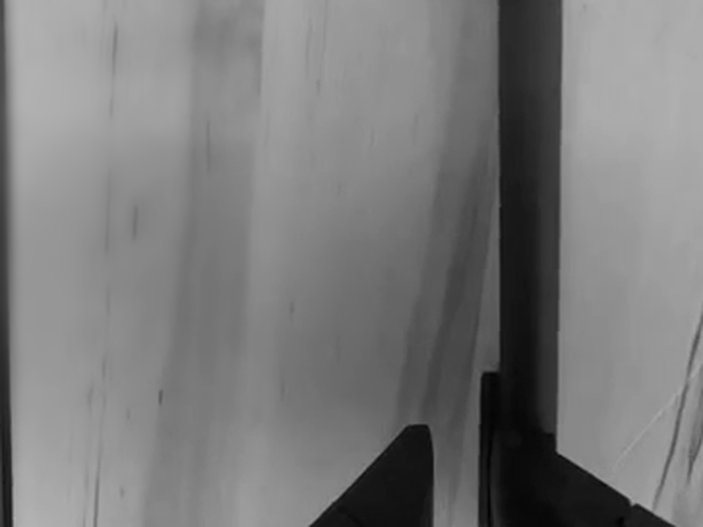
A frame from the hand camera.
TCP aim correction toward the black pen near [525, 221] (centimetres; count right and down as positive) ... [0.7, -3.8]
